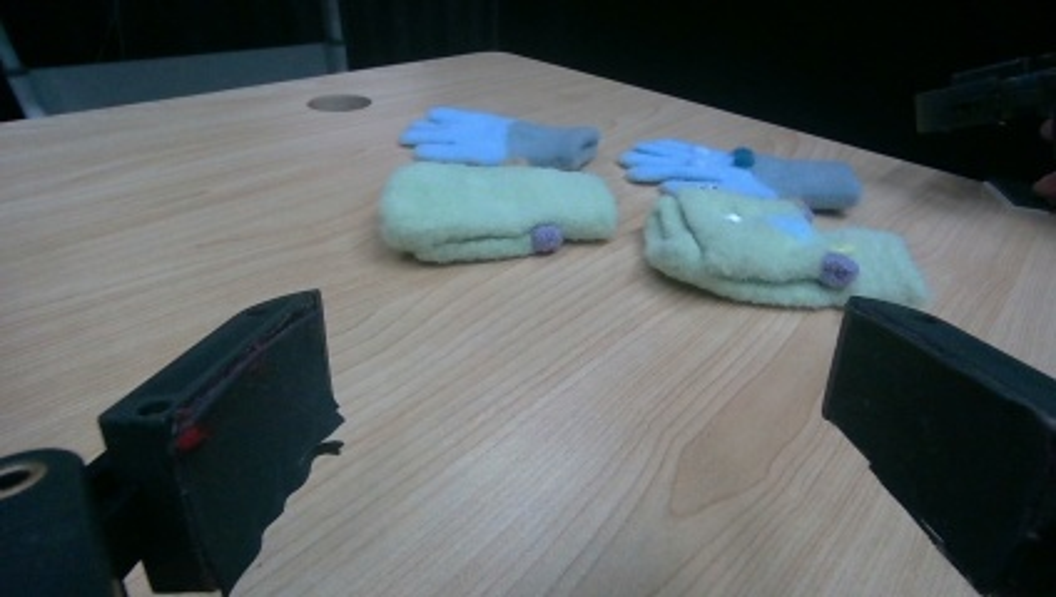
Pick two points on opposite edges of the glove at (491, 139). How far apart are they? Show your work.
Physical size ≈ 12.8 cm
Edge pixels: (407, 131), (596, 149)
Size in pixels = √((596 − 407)² + (149 − 131)²) = 190 px
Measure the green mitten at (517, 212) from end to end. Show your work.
Physical size ≈ 11.0 cm
Edge pixels: (382, 212), (616, 212)
Size in pixels = 616 − 382 = 234 px
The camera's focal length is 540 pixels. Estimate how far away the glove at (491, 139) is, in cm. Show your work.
Distance = focal length × physical size / size in pixels = 540 × 12.8 / 190 = 36.4 cm
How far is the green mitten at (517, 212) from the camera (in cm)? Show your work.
Distance = focal length × physical size / size in pixels = 540 × 11.0 / 234 = 25.4 cm
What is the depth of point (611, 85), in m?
0.53
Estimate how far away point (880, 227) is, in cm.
29.9
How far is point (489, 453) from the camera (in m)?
0.16
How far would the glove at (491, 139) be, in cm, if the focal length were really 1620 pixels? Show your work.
Distance = focal length × physical size / size in pixels = 1620 × 12.8 / 190 = 109.1 cm
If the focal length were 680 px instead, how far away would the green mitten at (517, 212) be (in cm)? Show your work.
Distance = focal length × physical size / size in pixels = 680 × 11.0 / 234 = 32.0 cm
